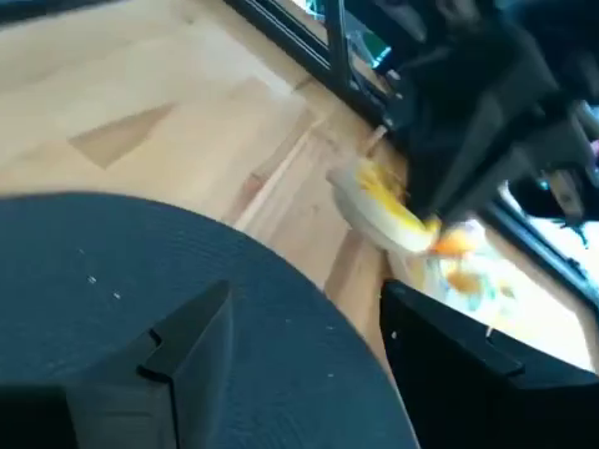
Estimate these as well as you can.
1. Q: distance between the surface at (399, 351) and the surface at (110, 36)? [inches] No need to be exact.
Around 15 inches
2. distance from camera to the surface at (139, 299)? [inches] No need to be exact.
Around 9 inches
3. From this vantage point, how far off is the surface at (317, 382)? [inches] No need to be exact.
Around 10 inches
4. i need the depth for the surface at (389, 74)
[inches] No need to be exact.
Around 26 inches
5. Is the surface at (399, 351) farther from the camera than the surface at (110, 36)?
No
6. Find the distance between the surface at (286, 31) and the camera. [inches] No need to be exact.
Around 21 inches
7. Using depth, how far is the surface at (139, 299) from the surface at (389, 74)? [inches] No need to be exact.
Around 23 inches
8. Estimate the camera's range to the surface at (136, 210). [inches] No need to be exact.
Around 10 inches
